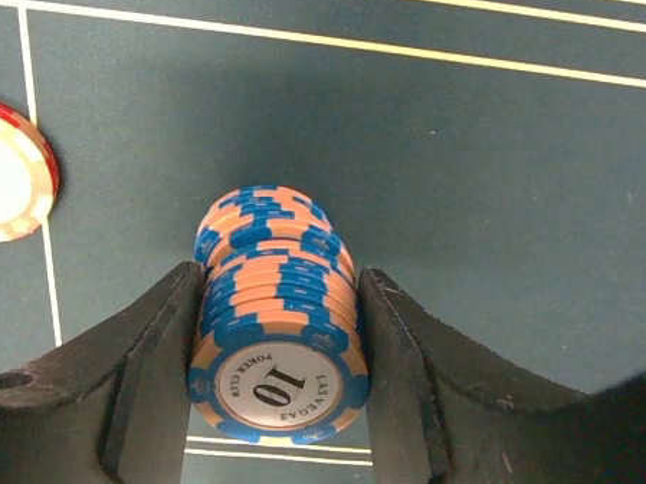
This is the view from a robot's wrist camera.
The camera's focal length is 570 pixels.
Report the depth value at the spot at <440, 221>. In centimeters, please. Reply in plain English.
16.3 cm or so.
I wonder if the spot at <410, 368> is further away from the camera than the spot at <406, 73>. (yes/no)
No
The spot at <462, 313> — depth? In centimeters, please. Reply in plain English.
Its depth is about 18.4 cm.
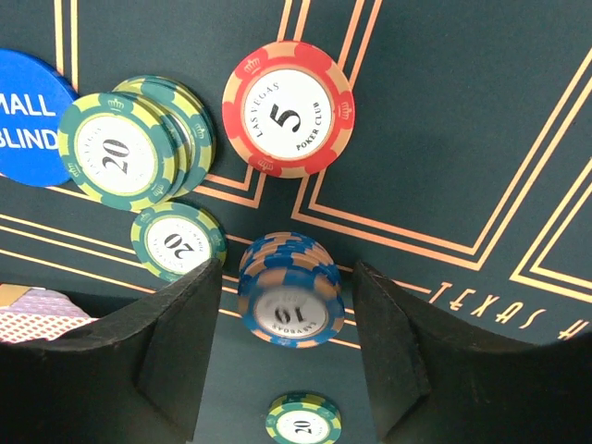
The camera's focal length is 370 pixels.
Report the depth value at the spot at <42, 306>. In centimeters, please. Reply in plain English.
15.8 cm or so.
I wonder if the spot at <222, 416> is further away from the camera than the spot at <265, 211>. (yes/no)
Yes
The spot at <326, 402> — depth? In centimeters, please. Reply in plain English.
Its depth is about 18.6 cm.
